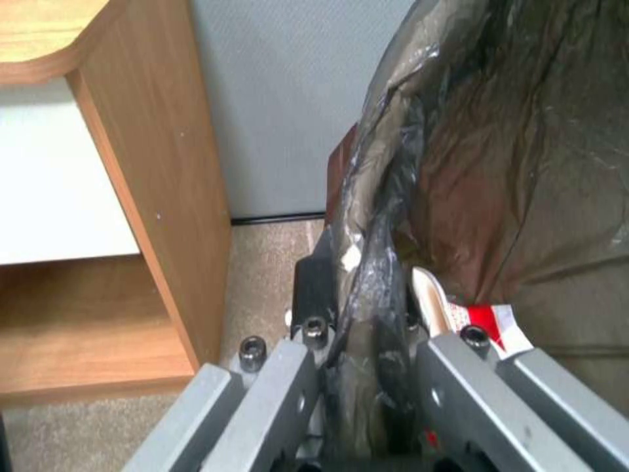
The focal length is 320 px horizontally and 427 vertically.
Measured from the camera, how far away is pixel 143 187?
33.2 cm

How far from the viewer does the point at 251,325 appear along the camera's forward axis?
0.61 metres

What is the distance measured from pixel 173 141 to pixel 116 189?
0.13m

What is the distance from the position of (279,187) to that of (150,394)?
393mm

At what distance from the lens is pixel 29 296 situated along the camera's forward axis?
58.5cm

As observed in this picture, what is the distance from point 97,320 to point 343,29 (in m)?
0.57

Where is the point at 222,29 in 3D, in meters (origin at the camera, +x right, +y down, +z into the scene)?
(-0.145, -0.246, 0.500)

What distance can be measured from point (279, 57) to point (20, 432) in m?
0.64

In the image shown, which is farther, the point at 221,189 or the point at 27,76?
the point at 221,189

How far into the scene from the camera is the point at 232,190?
0.71 metres

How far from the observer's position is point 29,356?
0.53m

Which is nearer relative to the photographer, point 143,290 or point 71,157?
point 71,157

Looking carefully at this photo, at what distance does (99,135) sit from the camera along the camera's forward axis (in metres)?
0.27

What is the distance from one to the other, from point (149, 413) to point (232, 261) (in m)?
0.27

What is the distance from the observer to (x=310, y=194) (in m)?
0.74

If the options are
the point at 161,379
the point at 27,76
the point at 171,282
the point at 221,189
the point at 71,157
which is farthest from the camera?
the point at 221,189

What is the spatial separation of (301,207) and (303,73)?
0.874 feet

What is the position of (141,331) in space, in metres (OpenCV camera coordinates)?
(-0.301, 0.123, 0.553)

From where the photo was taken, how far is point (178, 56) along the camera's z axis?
0.45m

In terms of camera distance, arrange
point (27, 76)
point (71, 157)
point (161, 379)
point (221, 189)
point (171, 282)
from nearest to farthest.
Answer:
point (27, 76) → point (71, 157) → point (171, 282) → point (161, 379) → point (221, 189)

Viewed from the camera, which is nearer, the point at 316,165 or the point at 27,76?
the point at 27,76

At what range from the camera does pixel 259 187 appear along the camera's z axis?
711 millimetres

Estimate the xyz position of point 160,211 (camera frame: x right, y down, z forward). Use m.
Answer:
(-0.181, -0.023, 0.374)
